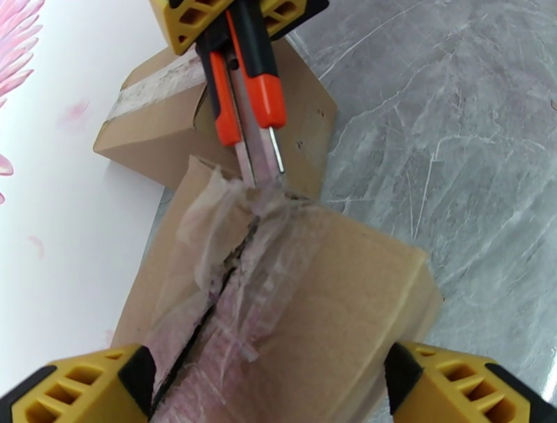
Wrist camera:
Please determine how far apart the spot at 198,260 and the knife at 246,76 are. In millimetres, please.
78 millimetres.
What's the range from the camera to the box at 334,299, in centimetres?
9.0 centimetres.
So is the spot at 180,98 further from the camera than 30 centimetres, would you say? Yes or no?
No.
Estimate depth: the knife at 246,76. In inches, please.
4.0 inches.
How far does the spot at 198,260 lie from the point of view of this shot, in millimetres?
123 millimetres.
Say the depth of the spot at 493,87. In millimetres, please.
208 millimetres.
